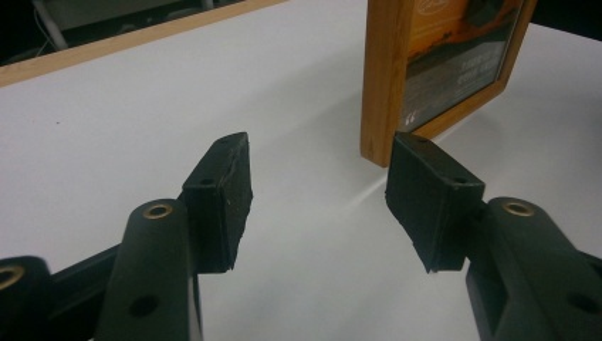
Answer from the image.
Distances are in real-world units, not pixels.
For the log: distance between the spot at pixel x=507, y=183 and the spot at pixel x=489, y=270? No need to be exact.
20 centimeters.
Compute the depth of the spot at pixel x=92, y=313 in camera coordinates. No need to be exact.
7 centimeters.
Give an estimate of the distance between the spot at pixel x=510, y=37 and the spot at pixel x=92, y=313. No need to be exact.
31 centimeters.
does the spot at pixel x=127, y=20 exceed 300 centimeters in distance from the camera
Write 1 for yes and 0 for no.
0
